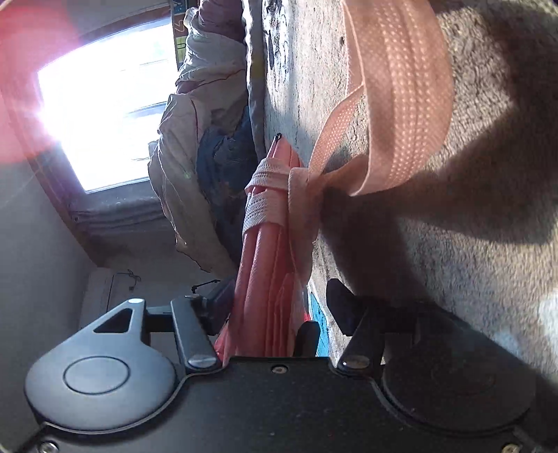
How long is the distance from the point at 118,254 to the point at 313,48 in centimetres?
309.7

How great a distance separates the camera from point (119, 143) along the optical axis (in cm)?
179.1

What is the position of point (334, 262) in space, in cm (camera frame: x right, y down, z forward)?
(4.3, 3.0, 20.5)

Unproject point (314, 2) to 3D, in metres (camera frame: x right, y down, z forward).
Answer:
(0.023, -0.155, 0.130)

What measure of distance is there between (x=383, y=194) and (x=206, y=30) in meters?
0.90

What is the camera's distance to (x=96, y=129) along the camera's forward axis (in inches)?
64.18

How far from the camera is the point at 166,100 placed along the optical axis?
165.2 cm

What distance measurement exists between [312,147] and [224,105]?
2.419ft

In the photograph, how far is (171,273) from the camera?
2.46m

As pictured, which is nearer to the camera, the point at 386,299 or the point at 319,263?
the point at 386,299

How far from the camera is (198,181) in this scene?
2.423ft

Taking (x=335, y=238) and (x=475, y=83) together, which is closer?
(x=475, y=83)

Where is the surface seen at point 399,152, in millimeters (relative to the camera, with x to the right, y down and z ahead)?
(32, -19, 62)

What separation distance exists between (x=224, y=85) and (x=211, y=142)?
245mm

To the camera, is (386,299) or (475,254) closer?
(475,254)

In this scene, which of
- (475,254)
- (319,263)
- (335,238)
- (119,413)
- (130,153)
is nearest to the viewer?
(119,413)

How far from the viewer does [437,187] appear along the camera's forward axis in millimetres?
74

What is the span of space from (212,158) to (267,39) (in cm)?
43.8

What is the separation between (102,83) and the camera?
1.38 meters

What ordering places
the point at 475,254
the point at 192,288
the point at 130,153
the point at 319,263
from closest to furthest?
the point at 475,254, the point at 319,263, the point at 130,153, the point at 192,288

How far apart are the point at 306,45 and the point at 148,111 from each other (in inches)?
77.36

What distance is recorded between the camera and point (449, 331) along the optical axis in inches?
2.44

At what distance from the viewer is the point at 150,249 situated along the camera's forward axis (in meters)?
2.60
